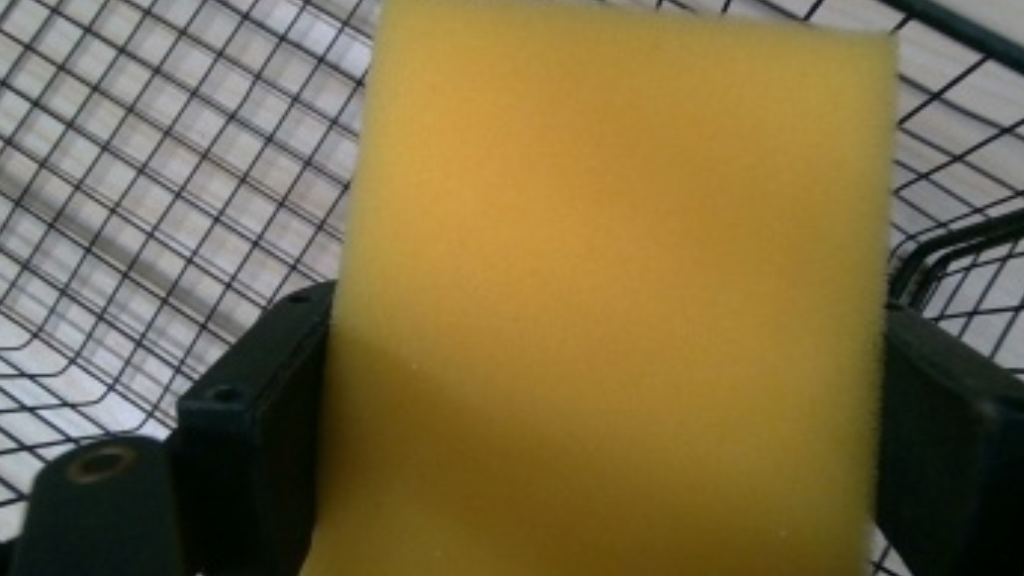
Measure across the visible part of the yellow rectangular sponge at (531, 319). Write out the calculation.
Actual size: about 6.0 cm
Edge pixels: (337, 305), (876, 345)
Size in pixels = sqrt((876 - 337)^2 + (345 - 305)^2) = 540 px
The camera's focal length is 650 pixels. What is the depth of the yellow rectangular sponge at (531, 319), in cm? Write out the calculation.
Depth = focal length * actual size / size in pixels = 650 * 6.0 / 540 = 7.2 cm
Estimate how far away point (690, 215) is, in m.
0.070
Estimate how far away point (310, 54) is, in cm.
17.9
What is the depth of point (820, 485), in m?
0.069
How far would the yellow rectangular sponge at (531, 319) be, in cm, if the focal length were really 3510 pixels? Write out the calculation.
Depth = focal length * actual size / size in pixels = 3510 * 6.0 / 540 = 39.0 cm
